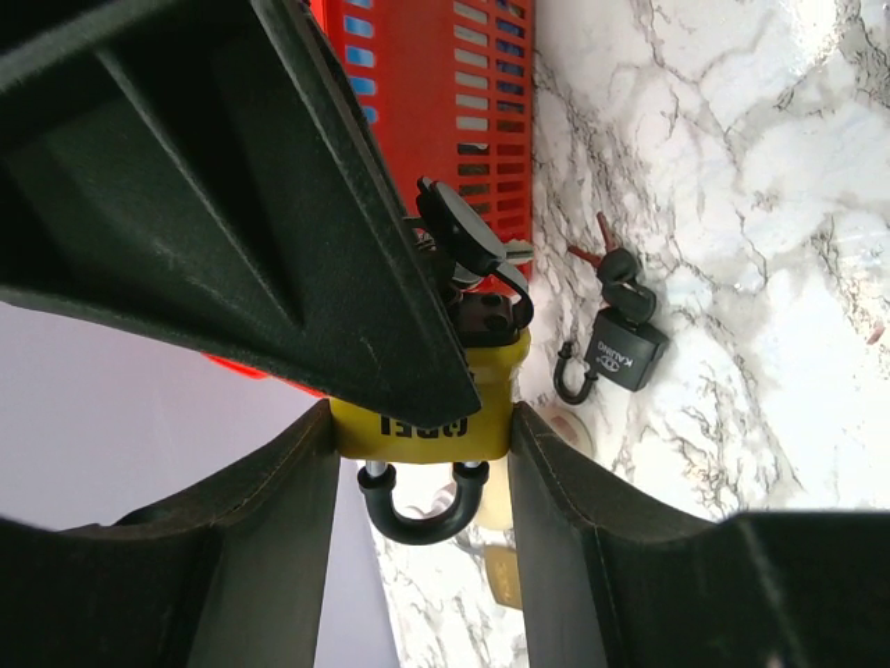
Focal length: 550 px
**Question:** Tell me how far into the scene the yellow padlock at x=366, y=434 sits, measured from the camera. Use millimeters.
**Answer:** 133 millimeters

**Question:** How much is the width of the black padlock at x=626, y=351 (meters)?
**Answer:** 0.053 meters

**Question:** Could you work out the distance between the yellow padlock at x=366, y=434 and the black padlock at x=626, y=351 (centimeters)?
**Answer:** 32.6 centimeters

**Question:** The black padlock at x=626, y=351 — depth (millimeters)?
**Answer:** 419 millimeters

